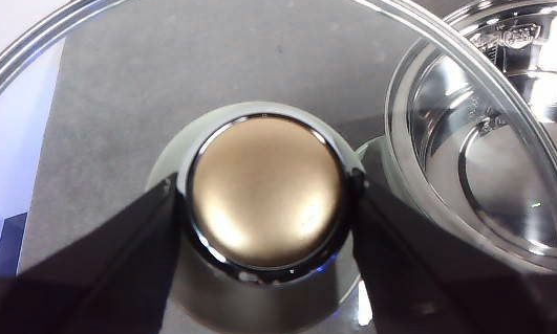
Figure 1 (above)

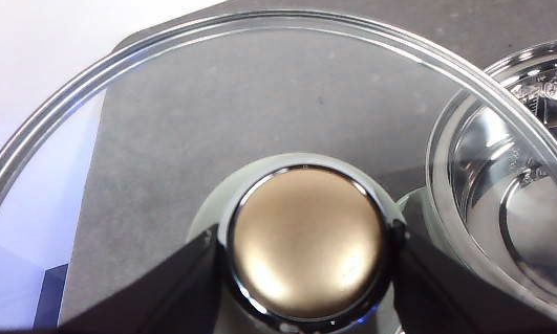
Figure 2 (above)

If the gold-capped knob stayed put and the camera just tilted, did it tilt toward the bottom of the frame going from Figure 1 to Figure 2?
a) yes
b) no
b
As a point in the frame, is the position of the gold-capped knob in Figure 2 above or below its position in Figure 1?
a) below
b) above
a
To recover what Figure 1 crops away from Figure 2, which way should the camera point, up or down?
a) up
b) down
a
